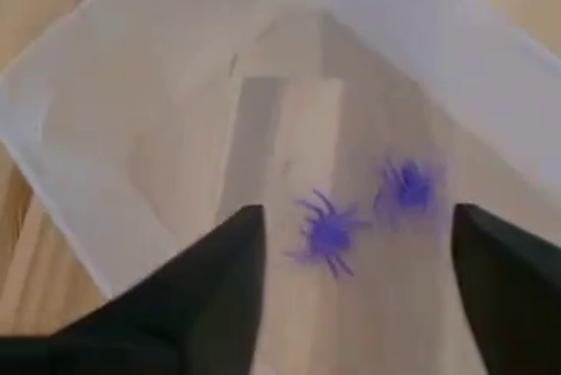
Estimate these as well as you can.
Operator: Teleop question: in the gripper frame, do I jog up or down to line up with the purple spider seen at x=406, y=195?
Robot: Down.
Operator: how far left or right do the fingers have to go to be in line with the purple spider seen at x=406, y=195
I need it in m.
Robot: Right by 0.022 m.
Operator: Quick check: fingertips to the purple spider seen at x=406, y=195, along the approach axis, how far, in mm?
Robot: 77 mm.
